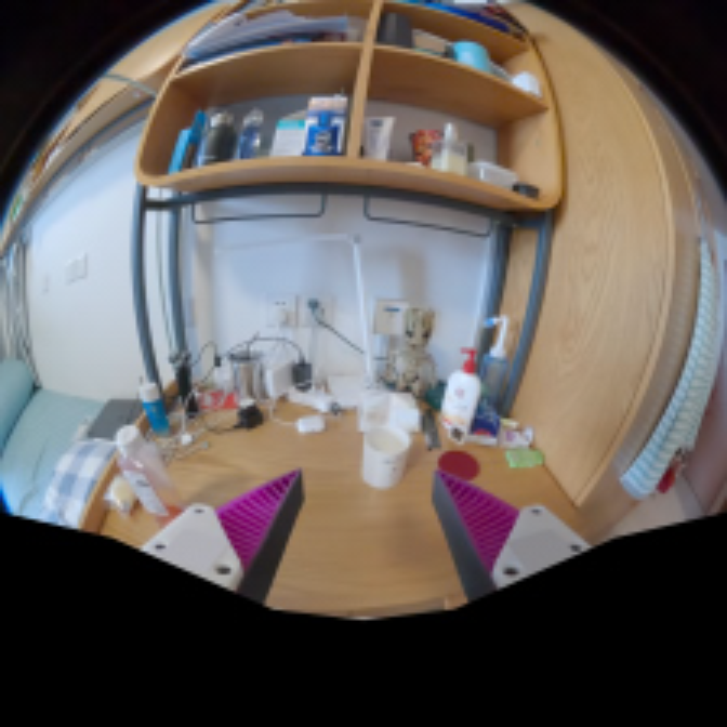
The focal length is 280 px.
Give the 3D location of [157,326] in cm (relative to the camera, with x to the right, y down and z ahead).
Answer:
(-60.5, -10.6, 66.2)

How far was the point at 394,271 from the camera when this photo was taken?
0.679 m

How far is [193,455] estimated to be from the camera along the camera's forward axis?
0.471 metres

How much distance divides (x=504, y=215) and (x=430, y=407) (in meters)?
0.501

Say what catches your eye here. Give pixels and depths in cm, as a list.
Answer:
- wooden desk [326, 537]: 36.0 cm
- pale wall [293, 261]: 64.1 cm

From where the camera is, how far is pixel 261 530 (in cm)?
8.9

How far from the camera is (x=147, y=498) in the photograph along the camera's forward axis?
25.6 centimetres

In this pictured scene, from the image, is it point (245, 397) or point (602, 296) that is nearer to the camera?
point (602, 296)

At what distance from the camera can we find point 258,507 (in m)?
0.105

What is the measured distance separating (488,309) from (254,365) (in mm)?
603

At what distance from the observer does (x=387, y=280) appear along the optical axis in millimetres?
688

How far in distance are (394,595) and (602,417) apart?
44.0cm

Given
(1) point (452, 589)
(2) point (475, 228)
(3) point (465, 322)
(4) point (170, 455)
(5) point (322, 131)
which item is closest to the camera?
(1) point (452, 589)

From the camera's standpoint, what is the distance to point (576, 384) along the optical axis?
0.431 metres

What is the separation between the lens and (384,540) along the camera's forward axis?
0.361 m

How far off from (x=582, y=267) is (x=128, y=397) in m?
1.321

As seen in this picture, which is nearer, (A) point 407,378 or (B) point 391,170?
(B) point 391,170

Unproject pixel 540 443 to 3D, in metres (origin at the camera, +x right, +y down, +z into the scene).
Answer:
(0.392, 0.179, 0.526)
